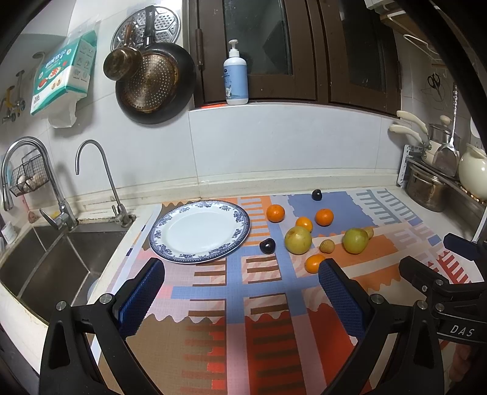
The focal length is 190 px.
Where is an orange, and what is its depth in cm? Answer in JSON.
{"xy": [274, 213], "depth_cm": 38.9}
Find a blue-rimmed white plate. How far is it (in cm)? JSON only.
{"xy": [198, 232], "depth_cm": 38.4}
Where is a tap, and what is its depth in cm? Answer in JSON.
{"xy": [125, 220], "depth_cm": 45.2}
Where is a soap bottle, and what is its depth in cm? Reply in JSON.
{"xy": [234, 66], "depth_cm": 36.6}
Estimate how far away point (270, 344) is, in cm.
18.0
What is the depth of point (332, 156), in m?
0.493
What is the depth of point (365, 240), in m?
0.275
